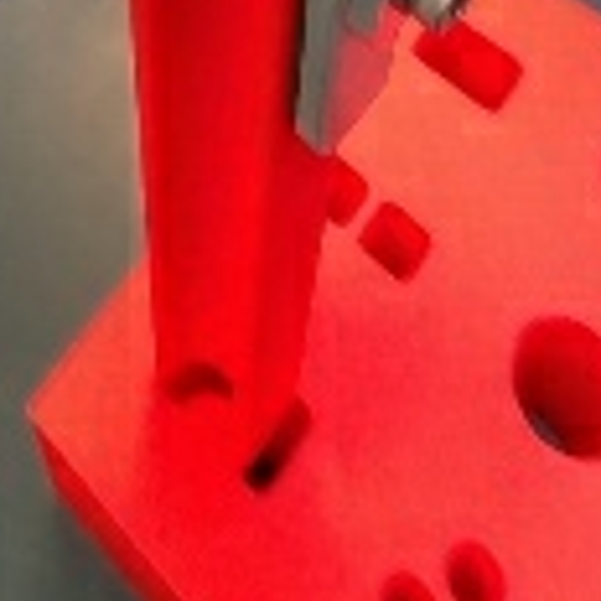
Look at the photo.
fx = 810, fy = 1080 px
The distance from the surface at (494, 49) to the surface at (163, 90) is 19 centimetres.
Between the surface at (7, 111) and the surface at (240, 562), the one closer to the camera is the surface at (240, 562).
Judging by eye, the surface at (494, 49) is 31 centimetres from the camera.
